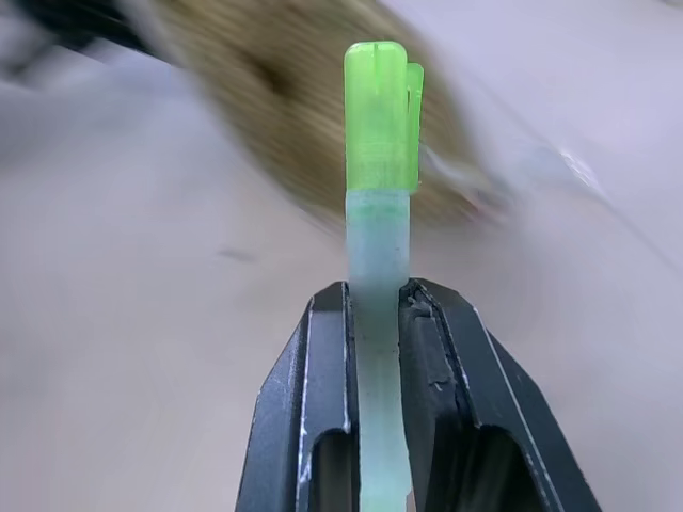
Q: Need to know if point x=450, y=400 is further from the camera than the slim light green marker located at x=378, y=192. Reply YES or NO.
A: NO.
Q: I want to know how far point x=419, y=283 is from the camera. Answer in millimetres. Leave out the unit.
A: 92
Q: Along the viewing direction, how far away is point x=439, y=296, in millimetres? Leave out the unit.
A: 85
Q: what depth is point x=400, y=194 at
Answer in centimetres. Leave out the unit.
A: 9.4
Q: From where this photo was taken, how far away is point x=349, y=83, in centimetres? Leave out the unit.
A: 9.4
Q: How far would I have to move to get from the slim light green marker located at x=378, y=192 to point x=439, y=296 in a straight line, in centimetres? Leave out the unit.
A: 2.6
